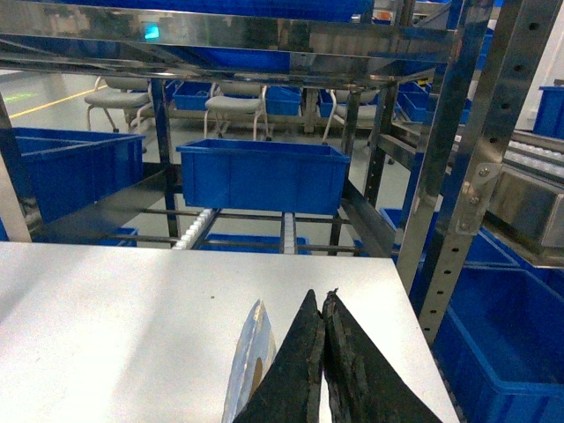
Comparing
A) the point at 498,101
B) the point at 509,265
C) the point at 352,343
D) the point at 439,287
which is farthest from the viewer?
the point at 509,265

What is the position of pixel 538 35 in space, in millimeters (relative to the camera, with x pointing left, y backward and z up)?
(-328, -461, 241)

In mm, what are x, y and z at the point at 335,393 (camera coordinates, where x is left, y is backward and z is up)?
(-11, -80, -40)

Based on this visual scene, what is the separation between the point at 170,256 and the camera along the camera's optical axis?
578 mm

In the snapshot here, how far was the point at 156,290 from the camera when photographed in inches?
19.96

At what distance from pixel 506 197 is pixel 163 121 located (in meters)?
1.080

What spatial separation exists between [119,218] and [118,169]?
0.820 ft

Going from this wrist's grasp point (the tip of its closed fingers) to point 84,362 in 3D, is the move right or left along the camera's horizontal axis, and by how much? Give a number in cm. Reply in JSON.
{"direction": "left", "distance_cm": 24.0}

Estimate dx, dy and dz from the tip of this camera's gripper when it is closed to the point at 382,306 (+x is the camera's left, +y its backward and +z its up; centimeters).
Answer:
(-12.4, -40.3, -10.2)

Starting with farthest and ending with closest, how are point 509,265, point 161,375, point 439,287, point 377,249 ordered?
point 509,265 > point 377,249 > point 439,287 > point 161,375

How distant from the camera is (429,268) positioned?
66.6 centimetres

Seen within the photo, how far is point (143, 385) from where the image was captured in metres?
0.376

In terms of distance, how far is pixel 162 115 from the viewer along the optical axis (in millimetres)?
1220

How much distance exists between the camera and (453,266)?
2.113ft

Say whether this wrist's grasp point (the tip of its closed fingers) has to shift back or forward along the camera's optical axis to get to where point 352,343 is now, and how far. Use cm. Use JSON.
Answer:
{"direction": "back", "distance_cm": 2.4}

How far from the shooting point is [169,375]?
0.388m

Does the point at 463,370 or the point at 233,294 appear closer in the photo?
the point at 233,294

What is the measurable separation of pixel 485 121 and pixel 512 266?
30.25 inches

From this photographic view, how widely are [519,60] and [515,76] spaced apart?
0.020m

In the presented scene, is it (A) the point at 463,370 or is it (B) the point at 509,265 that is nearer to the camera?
(A) the point at 463,370

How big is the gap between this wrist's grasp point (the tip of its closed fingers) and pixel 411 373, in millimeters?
368

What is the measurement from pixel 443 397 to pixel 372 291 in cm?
17.6

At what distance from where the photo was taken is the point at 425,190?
1.765 ft

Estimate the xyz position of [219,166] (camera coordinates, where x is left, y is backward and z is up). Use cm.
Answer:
(19.3, -99.3, 14.6)

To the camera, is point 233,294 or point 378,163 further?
point 378,163

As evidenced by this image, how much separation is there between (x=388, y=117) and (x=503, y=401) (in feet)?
2.730

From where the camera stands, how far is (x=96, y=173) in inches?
38.76
